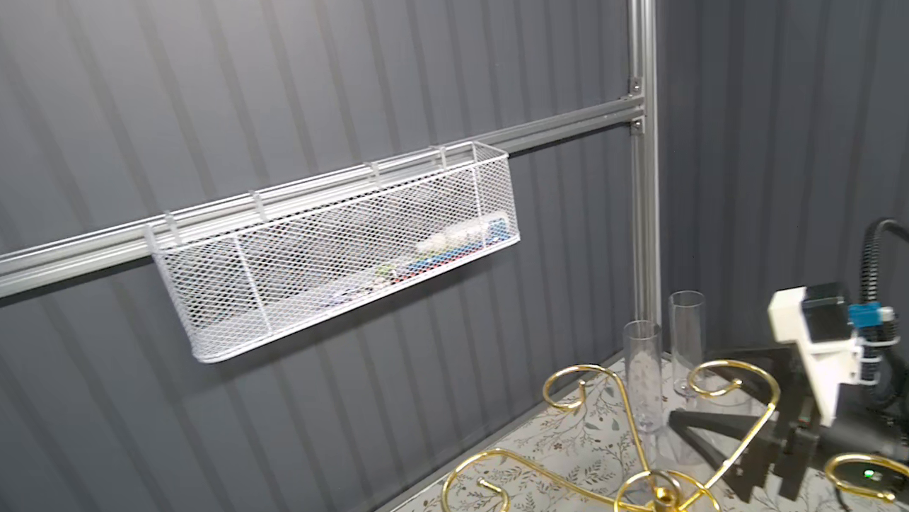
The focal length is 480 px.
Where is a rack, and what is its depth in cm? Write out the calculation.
Position in the image: (324, 254)
Endpoints: (171, 297), (508, 170)
Span in pixels = sqrt((508 - 171)^2 + (297 - 170)^2) = 360 px
Actual span: about 38.9 cm
Depth = focal length * actual span / span in pixels = 480 * 38.9 / 360 = 51.9 cm
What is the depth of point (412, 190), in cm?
55.2
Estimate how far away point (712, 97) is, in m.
0.772
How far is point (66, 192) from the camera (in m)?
0.458
